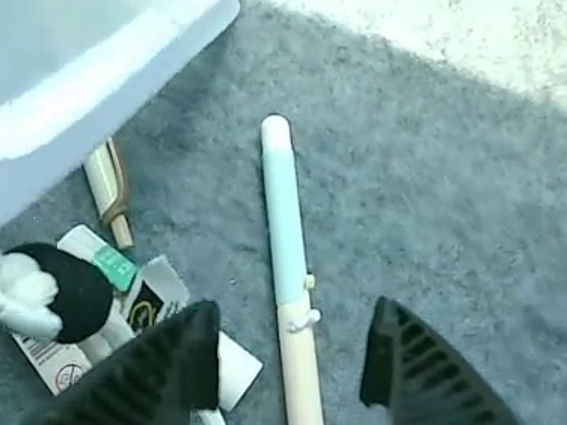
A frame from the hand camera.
> Distance from camera to point (264,394) minus distance to point (383,347): what is it, in mm? Digits only.
121
> Could you estimate how far the pale pen at pixel (288,267) is from the camera, in mm? Digits only.
244
> How far apart are point (264,394) and the pale pen at pixel (288,267) in real space, point to point, in mm? Digits only.
45
> Depth of point (448,397) from the viewer, in mm? Digits only.
103
> What's the distance from my viewpoint to point (278,36), in mm? Digits only.
277
